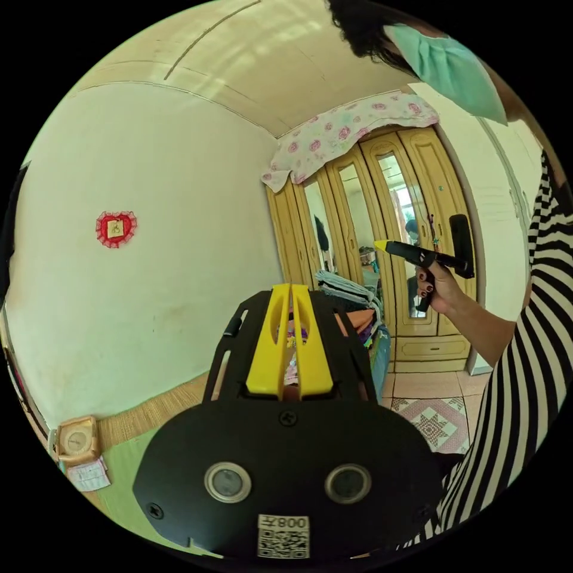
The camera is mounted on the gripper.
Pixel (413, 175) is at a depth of 3.4 feet.
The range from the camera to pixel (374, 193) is 4.3 feet.
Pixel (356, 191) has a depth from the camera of 4.6 feet.
